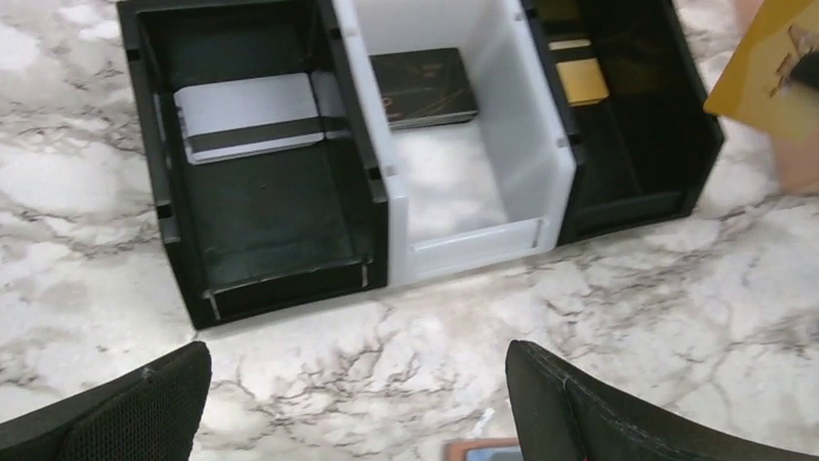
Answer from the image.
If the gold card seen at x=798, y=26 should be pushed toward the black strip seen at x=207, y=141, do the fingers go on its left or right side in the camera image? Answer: right
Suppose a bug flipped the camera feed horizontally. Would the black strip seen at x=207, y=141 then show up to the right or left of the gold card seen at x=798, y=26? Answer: right
